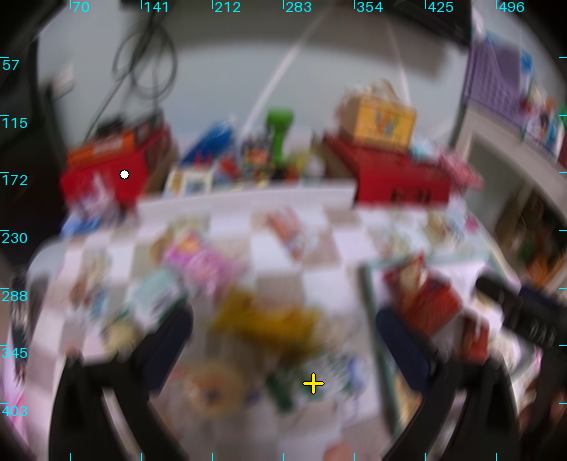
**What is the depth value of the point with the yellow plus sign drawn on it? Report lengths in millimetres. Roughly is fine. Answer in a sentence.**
Along the camera's viewing axis, the point with the yellow plus sign drawn on it is 164 mm out.

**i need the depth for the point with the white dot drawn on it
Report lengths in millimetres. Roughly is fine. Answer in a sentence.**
In this image, the depth of the point with the white dot drawn on it is roughly 381 mm.

